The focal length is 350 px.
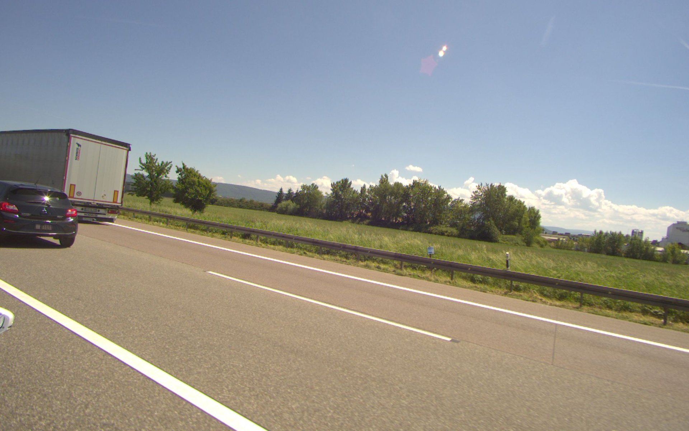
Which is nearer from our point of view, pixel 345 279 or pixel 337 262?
pixel 345 279

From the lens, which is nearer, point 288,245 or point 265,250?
point 265,250

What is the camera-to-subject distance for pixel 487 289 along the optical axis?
12.0 m

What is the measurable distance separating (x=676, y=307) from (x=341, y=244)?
1255 centimetres

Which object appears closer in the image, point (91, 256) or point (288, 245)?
point (91, 256)

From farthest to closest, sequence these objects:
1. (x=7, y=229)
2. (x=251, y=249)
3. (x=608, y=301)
1. (x=251, y=249)
2. (x=608, y=301)
3. (x=7, y=229)

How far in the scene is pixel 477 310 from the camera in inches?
326

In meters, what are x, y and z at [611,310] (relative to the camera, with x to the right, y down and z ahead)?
(8.75, 2.71, 11.69)

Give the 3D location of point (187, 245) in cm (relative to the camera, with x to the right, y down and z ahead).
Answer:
(-607, 75, 1352)

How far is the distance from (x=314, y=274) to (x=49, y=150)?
15.0m

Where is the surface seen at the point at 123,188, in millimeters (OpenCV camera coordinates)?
(-10550, -1663, 16806)

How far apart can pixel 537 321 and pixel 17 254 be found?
11.3 metres

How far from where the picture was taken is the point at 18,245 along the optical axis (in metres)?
7.50

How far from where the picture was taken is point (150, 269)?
7.86 meters

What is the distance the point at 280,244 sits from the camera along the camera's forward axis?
19.5 m

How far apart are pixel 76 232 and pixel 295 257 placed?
771 centimetres

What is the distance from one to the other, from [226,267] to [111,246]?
13.0 feet

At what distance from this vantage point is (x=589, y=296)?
12.4 metres

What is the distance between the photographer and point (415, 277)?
42.2 feet

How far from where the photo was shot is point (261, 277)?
8760 mm

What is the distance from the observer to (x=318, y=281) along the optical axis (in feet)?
30.4

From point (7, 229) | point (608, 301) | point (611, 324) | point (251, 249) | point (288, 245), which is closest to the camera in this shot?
point (7, 229)

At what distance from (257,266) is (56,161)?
41.4ft
